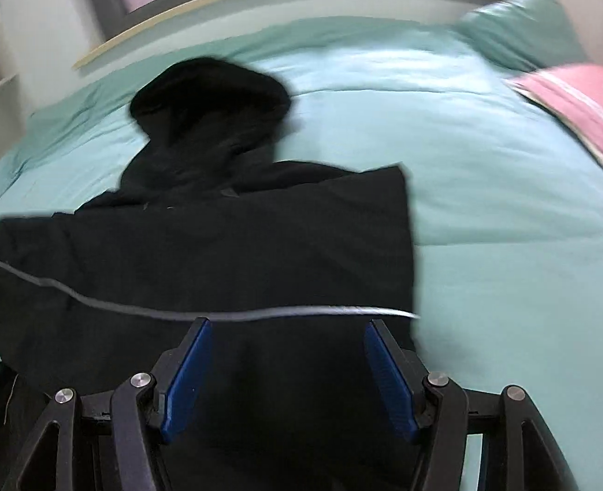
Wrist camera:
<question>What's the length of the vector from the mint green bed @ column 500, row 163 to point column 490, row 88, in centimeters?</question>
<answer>28.1</answer>
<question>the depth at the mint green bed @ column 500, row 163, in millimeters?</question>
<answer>311</answer>
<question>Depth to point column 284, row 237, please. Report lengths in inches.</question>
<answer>8.9</answer>
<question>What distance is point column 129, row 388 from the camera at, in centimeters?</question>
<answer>6.5</answer>
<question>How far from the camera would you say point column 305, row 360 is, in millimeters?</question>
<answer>170</answer>
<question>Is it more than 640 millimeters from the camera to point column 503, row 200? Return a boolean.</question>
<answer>false</answer>
